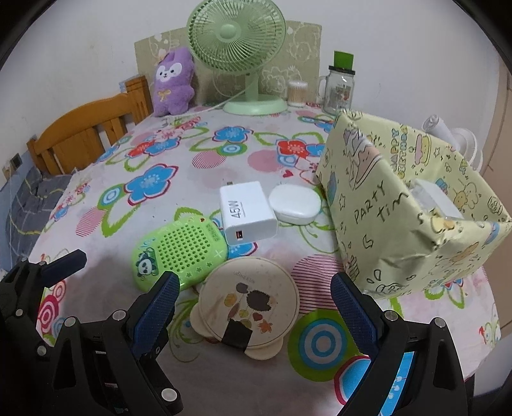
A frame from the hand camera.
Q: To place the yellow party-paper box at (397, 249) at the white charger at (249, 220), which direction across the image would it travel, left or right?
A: left
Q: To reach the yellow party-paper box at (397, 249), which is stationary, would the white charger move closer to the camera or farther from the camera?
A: closer
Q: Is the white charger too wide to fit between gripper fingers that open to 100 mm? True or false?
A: false
